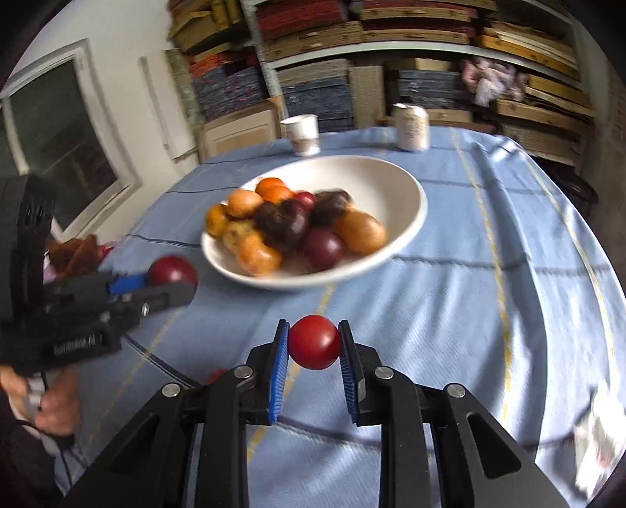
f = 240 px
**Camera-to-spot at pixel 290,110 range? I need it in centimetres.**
about 118 cm

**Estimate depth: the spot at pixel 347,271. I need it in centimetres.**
about 17 cm

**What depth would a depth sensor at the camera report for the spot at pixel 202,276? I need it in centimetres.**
about 26 cm

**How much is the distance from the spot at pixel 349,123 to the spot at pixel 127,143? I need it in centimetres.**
about 129 cm

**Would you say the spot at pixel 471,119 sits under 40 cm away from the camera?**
no

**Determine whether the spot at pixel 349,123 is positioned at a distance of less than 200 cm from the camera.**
yes

